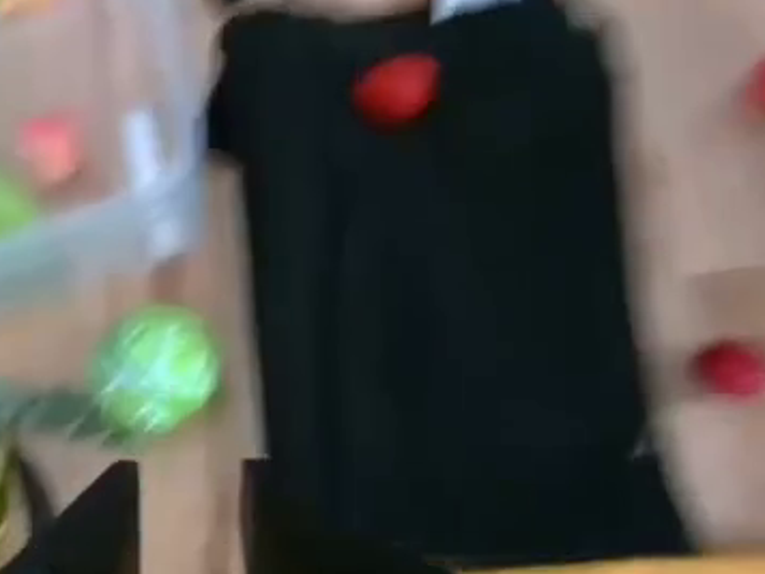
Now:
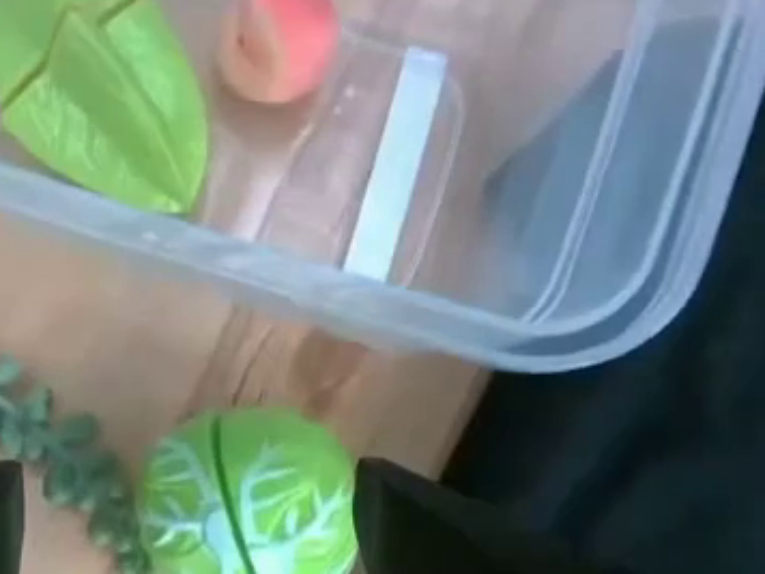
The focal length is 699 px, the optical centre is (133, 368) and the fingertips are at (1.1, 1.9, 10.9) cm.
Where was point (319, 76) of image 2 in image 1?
[77, 152]
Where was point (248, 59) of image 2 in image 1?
[38, 168]
